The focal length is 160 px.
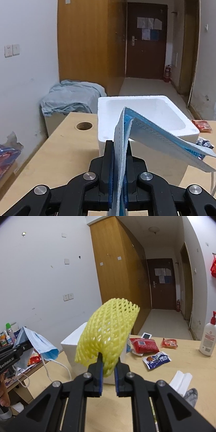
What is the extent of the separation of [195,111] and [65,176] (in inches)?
87.66

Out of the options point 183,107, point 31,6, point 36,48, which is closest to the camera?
point 31,6

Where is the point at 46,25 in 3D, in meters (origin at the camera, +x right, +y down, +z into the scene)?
(-0.634, -0.819, 1.358)

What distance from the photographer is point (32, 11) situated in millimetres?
1097

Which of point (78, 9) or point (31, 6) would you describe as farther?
point (78, 9)

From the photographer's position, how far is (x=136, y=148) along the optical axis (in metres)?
0.235

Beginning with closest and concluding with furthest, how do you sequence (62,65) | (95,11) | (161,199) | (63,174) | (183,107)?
(161,199) → (63,174) → (95,11) → (62,65) → (183,107)

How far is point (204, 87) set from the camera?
71.73 inches

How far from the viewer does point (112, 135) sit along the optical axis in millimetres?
242

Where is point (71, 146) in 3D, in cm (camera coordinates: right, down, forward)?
(-11.0, 11.9, 46.6)

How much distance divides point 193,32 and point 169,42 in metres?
1.263

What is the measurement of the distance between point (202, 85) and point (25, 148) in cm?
222.5

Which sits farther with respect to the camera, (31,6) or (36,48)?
(36,48)

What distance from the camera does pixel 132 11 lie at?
3.467 meters

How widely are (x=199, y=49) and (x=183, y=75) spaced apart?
936 millimetres

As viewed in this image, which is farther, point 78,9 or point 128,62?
point 128,62

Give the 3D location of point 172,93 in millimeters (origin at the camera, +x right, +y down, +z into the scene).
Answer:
(1328, -300, 3083)

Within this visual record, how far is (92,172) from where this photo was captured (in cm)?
8.4

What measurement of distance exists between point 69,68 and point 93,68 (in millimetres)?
298

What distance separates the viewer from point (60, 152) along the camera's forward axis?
0.437m

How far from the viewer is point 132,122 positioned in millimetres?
99

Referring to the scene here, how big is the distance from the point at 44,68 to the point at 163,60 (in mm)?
3263

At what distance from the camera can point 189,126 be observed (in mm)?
255
